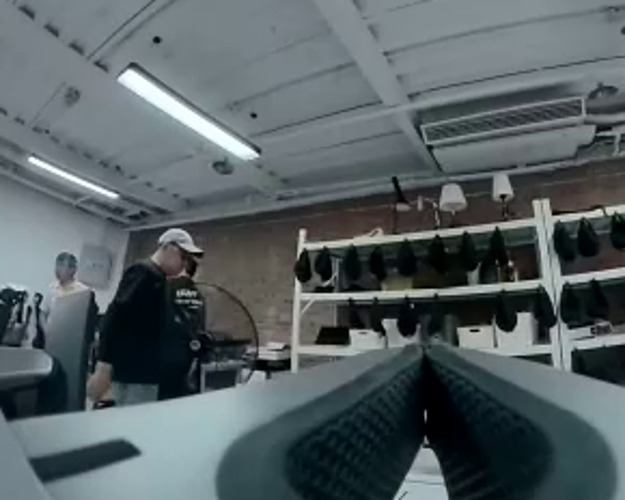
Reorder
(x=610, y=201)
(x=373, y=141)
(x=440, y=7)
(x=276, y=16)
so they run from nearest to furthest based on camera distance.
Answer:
(x=440, y=7)
(x=276, y=16)
(x=610, y=201)
(x=373, y=141)

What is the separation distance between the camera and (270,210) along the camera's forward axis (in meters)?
4.347

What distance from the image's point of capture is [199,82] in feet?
8.524

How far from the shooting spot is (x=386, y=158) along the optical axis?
3.410 m

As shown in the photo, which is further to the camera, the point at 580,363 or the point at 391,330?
the point at 391,330

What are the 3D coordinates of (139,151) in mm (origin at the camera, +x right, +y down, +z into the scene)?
(-2212, -1121, 4020)

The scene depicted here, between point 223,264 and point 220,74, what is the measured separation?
2.798 m

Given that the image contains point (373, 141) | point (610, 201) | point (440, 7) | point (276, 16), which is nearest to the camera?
point (440, 7)

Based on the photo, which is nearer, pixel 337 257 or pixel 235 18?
pixel 235 18

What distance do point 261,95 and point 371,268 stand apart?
5.603 ft

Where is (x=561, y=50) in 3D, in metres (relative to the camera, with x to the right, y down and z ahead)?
(1.606, -1.344, 1.486)

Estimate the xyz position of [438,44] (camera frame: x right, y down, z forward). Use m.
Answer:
(0.758, -1.358, 1.759)

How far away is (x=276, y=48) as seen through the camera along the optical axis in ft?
6.840

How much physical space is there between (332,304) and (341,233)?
2.587 feet

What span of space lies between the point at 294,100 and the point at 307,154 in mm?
949

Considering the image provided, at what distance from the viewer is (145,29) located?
6.676 feet

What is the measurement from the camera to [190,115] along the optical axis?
7.807 feet

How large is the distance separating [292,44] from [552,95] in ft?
6.820

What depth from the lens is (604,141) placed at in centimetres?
188.6

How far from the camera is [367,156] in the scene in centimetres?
344.2

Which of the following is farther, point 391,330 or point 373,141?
point 373,141

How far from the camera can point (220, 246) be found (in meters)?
4.854

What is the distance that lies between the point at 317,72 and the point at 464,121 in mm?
1201
